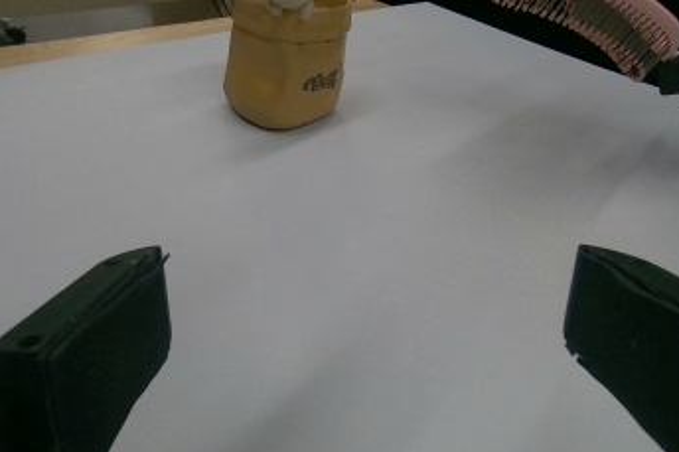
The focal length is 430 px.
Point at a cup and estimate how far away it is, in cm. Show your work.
Location: (289, 64)
Edges: (228, 57), (342, 68)
Size in the image = √((342 − 228)² + (68 − 57)²) = 115 px
Actual size ≈ 7.6 cm
Distance = focal length × actual size ÷ size in the image = 430 × 7.6 ÷ 115 = 28.4 cm
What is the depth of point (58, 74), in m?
0.32
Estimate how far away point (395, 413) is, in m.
0.16
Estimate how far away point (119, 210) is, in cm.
21.7
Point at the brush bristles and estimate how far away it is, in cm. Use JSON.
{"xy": [599, 22], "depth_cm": 25.3}
